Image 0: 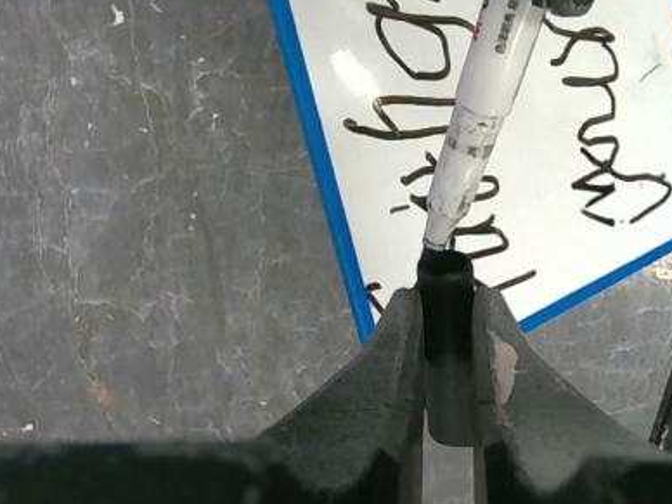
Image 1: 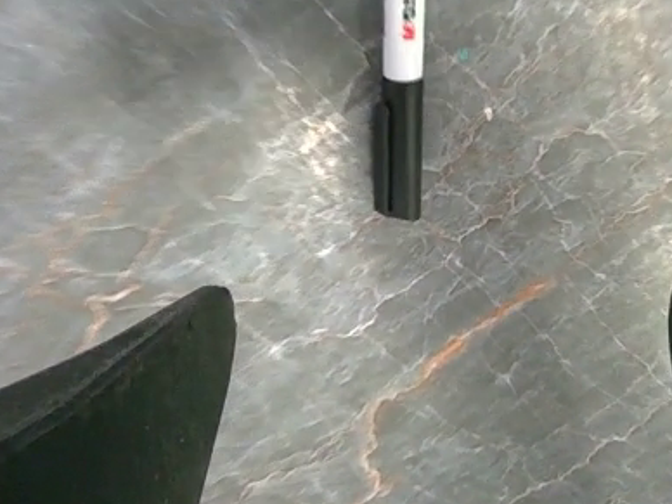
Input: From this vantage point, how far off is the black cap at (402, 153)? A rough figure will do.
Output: About 8 inches.
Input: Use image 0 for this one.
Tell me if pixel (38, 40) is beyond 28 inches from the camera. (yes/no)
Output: No.
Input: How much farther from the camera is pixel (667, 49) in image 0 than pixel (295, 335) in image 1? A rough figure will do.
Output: 4 inches.
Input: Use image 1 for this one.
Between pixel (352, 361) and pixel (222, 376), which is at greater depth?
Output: Pixel (352, 361).
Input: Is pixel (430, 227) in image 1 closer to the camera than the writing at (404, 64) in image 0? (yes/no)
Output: Yes.
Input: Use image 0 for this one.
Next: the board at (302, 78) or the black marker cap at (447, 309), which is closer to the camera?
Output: The black marker cap.
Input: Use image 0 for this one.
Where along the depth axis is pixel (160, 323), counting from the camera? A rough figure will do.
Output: About 19 inches.
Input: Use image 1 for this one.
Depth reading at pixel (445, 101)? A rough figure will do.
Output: About 8 inches.
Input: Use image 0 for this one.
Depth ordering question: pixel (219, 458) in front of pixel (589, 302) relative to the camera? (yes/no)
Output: Yes.
